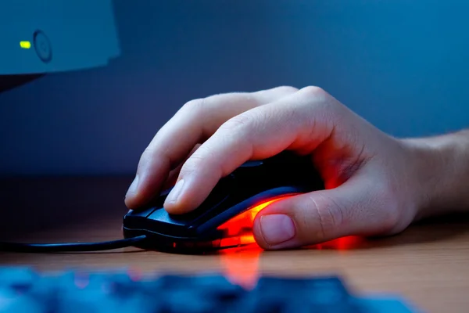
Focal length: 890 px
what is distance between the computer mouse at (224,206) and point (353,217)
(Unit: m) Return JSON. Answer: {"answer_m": 0.070}
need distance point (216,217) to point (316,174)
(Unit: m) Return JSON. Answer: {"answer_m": 0.082}
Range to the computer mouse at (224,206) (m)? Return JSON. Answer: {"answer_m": 0.460}
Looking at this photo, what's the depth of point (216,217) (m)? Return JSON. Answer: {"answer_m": 0.455}
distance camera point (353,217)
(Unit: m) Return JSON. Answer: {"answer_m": 0.473}
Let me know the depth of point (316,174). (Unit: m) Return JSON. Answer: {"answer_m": 0.511}
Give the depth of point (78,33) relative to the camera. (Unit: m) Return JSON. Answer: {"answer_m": 0.600}
